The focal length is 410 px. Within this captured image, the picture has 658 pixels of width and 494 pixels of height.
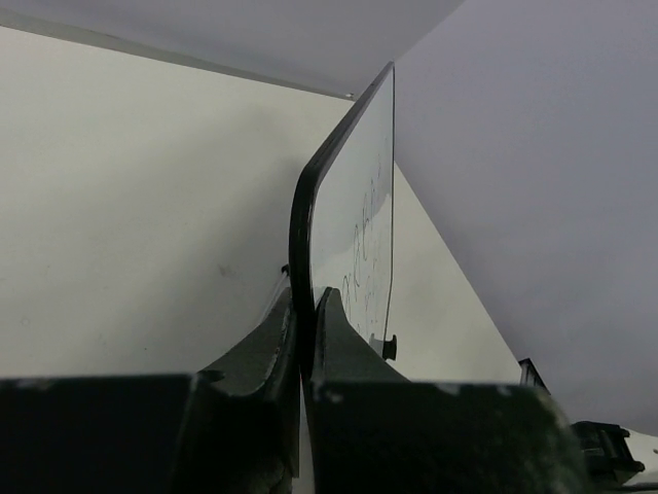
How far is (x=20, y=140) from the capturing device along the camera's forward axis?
0.297 metres

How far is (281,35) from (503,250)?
62.4cm

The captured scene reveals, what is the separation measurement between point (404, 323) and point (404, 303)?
41 millimetres

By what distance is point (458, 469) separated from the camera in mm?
31

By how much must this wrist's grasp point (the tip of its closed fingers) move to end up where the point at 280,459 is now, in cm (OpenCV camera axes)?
(-0.3, 1.7, -8.3)

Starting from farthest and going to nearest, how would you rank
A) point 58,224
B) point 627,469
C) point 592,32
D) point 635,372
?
point 635,372
point 592,32
point 627,469
point 58,224

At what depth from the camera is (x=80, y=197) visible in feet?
1.018

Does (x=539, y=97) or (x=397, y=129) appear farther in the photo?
(x=397, y=129)

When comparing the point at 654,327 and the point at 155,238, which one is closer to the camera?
the point at 155,238

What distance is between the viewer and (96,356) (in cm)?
26.4

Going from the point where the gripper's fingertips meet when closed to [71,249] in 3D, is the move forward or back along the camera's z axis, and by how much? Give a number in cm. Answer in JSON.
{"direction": "forward", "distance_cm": 13.6}

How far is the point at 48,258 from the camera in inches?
10.66

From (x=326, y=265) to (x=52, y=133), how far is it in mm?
300

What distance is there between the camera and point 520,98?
31.74 inches

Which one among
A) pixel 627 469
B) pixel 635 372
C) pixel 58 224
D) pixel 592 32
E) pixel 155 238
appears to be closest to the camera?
pixel 58 224

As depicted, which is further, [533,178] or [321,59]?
[533,178]

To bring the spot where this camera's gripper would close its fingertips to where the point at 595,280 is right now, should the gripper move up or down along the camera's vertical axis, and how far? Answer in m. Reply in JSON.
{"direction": "down", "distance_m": 0.041}

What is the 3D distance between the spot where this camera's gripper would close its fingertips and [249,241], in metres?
0.289

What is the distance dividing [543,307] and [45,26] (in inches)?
37.20

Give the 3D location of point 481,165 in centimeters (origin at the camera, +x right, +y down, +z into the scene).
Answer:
(33.4, -18.6, 87.0)

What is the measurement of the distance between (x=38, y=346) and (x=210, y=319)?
12.6 cm

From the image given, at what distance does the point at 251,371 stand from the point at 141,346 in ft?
0.806

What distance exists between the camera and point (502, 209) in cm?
86.8

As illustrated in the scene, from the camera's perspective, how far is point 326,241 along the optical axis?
0.456 ft

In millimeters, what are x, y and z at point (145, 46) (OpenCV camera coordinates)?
(-220, -248, 485)

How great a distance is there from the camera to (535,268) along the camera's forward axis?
2.823 feet

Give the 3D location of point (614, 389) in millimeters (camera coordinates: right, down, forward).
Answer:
(601, 288, 835)
